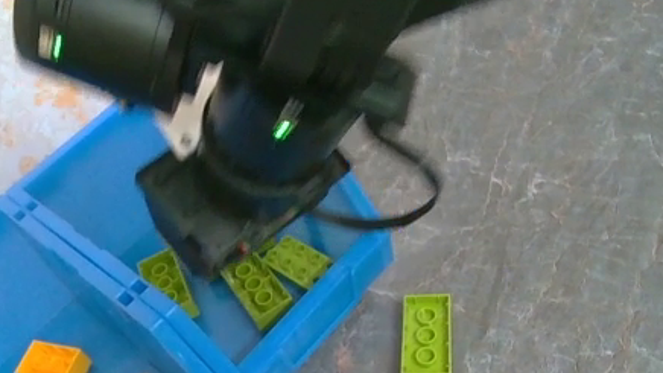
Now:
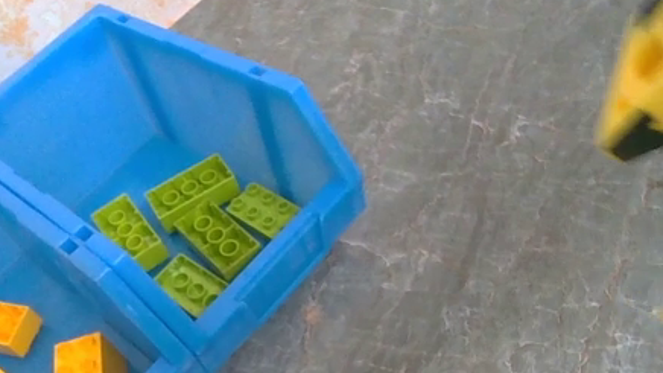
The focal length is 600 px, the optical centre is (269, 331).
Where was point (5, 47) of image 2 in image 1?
[59, 110]
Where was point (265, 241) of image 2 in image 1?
[300, 290]
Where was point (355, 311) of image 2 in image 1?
[383, 356]
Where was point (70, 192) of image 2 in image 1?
[117, 242]
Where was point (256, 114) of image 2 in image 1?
hidden
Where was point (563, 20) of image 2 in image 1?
[576, 84]
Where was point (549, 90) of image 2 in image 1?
[564, 150]
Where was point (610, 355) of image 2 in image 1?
out of view
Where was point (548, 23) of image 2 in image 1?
[562, 86]
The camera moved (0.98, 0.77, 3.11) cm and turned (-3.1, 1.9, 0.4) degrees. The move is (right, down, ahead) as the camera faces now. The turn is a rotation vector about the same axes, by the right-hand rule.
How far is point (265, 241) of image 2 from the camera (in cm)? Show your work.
Same point in image 1: (300, 290)
Lens distortion: small
Corrected for the turn = (300, 290) rotated by (3.1, -1.9, -0.4) degrees = (280, 257)
Shift in y = 257 - 241 = 16 px
Pixels from centre = 257 - 331 = -74 px
Depth = (focal length × move down - pixels from centre × move ahead) / shift = (600 × 0.77 - (-74) × 3.11) / 16 = (462 - (-230.14)) / 16 = 692.14 / 16 = 43.3 cm
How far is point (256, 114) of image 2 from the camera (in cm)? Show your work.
Same point in image 1: hidden, so can't triangulate
Depth by eye ≈ 38.0 cm
